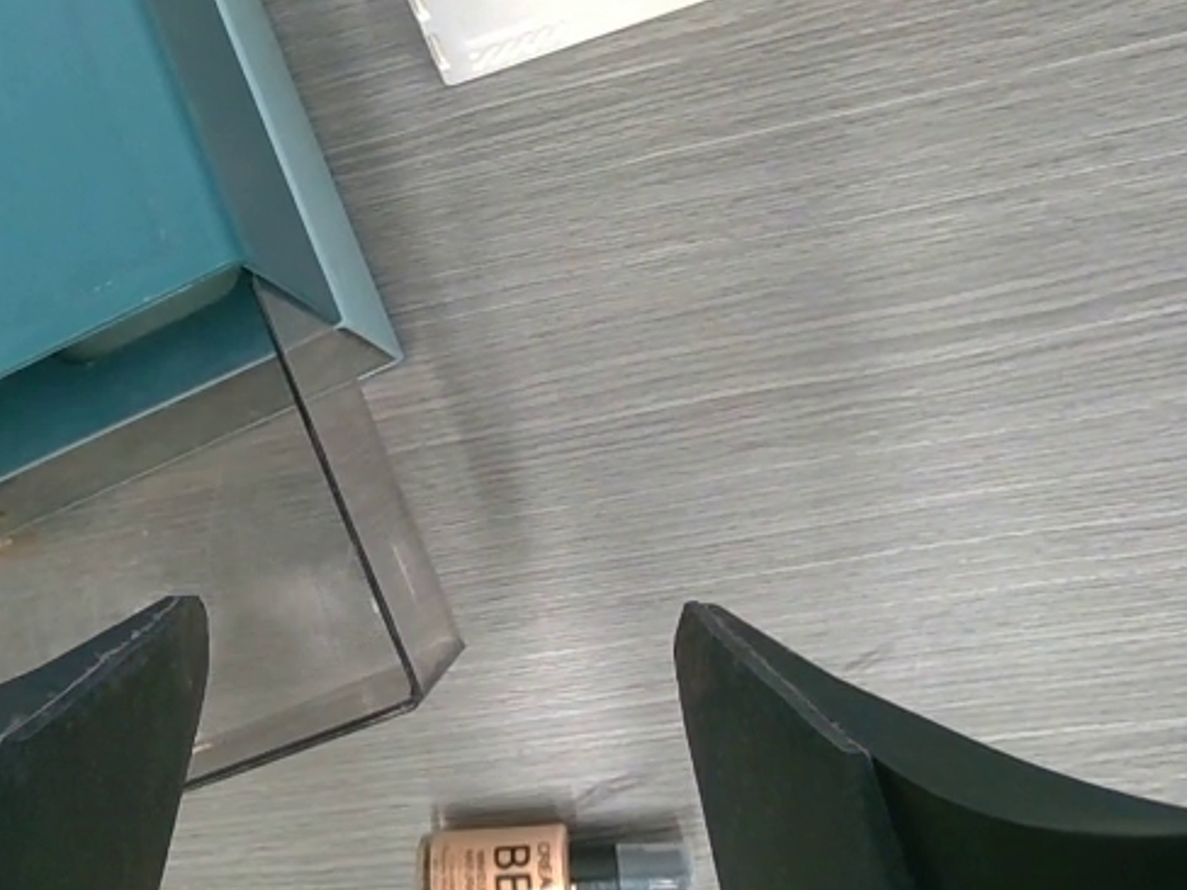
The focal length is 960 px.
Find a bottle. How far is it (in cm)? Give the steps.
Location: (516, 881)
Endpoints: (418, 887), (688, 873)
Size in pixels = √((688 − 418)² + (887 − 873)²) = 270 px
Actual size ≈ 9.4 cm
Distance = focal length × actual size ÷ size in pixels = 960 × 9.4 ÷ 270 = 33.4 cm
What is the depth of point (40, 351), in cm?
21.0
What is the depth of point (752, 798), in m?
0.114
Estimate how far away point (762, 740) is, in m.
0.110
